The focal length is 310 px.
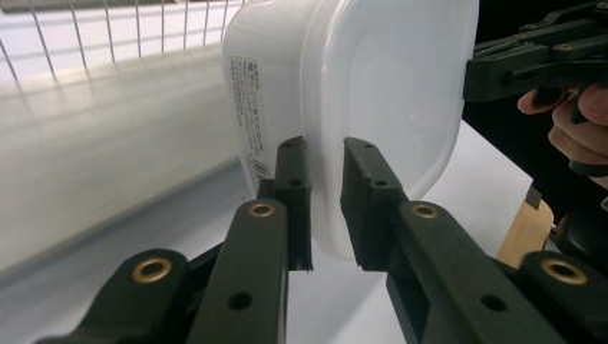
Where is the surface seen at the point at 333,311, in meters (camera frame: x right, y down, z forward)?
(0.023, 0.109, 0.243)

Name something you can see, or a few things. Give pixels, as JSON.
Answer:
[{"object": "container", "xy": [373, 93]}]

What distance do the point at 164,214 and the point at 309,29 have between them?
19.5 centimetres

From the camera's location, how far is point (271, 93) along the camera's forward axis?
134mm

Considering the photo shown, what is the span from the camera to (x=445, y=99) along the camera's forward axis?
0.178 meters

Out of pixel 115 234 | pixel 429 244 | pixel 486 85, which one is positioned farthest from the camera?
pixel 115 234

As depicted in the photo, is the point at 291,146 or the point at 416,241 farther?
the point at 291,146

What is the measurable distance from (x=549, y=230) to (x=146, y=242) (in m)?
0.515

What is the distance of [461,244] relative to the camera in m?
0.065

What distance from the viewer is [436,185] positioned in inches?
15.00

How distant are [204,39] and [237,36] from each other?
276 millimetres

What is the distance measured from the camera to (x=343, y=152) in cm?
11.6

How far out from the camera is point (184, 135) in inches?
10.85

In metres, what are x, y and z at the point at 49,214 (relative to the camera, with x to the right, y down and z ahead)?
(-0.166, 0.027, 0.201)

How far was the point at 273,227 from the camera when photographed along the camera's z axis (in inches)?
2.72

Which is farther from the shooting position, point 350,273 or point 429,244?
point 350,273

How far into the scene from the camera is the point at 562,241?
15.21 inches

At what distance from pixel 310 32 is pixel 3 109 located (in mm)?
262
